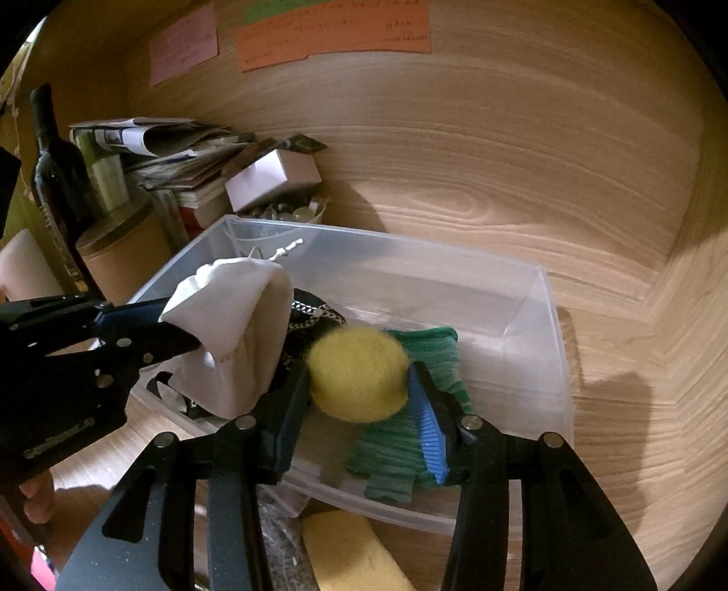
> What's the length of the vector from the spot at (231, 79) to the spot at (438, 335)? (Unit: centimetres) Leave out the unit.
33.5
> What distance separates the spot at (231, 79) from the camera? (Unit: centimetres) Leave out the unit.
21.9
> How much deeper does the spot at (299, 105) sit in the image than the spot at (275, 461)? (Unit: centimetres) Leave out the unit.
17.0
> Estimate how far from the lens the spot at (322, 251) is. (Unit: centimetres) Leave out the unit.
21.1
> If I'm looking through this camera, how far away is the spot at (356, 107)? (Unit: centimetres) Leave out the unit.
22.5
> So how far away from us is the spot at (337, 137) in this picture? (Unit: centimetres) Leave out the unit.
25.2
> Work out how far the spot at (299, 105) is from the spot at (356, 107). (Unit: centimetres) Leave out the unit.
6.1
